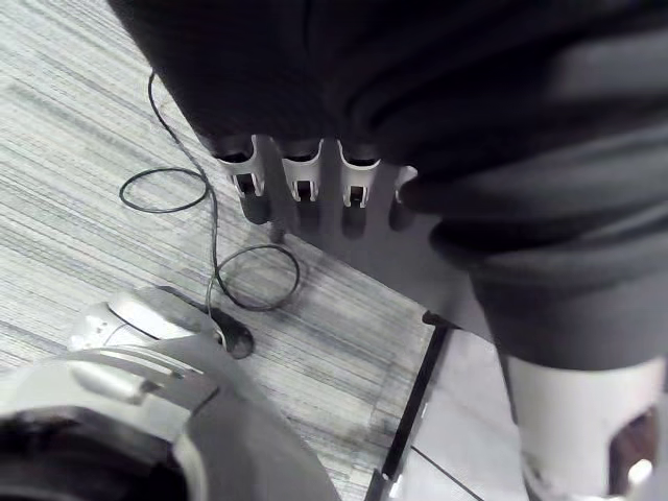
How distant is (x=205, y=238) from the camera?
57.1 cm

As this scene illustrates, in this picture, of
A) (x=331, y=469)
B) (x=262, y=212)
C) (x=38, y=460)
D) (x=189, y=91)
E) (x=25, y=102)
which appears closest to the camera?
(x=189, y=91)

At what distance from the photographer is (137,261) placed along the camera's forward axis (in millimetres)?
529

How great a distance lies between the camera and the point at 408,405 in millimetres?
686

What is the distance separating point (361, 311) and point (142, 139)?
51.1cm

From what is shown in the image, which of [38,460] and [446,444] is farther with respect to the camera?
[446,444]

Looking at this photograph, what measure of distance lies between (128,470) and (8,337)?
55.3cm

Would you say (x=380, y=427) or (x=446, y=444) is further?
(x=380, y=427)

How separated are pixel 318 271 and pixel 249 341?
0.184 metres

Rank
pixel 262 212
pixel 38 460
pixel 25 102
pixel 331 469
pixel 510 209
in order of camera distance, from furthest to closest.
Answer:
pixel 331 469 → pixel 25 102 → pixel 262 212 → pixel 38 460 → pixel 510 209

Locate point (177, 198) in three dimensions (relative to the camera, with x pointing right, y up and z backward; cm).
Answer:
(-29.1, 11.1, -55.7)

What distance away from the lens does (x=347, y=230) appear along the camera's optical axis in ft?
0.596

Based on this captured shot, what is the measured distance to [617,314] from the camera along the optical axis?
0.045 metres

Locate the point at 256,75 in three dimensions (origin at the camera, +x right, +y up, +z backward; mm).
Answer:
(-17, 37, -63)

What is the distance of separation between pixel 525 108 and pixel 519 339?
0.037 metres

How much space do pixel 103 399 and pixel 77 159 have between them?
0.554 metres

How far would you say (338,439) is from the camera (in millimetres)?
639

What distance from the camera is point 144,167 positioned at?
21.29 inches

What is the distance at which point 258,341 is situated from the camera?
59.2 cm

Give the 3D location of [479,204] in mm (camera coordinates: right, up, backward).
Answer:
(21, 9, -48)

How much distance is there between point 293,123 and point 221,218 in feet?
1.806

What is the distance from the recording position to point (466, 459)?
1.684 feet

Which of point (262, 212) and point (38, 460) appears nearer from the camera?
point (38, 460)
